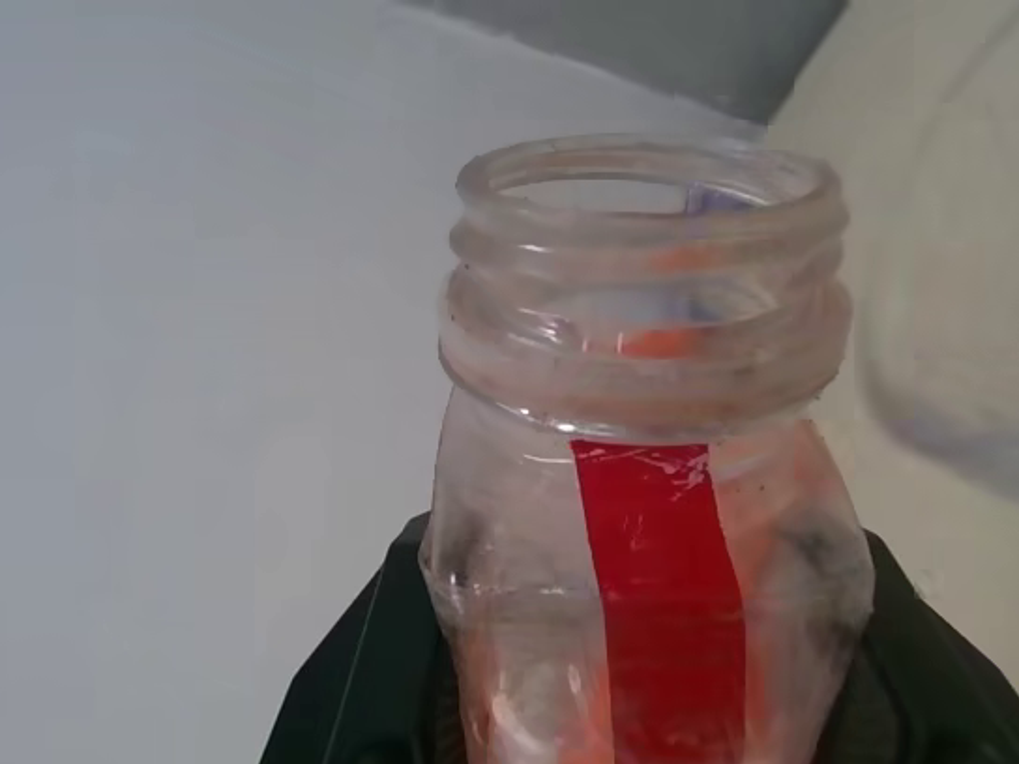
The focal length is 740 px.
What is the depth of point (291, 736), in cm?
6.1
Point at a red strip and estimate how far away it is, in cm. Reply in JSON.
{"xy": [660, 553], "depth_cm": 6.5}
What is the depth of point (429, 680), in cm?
6.4
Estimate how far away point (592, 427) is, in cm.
6.7
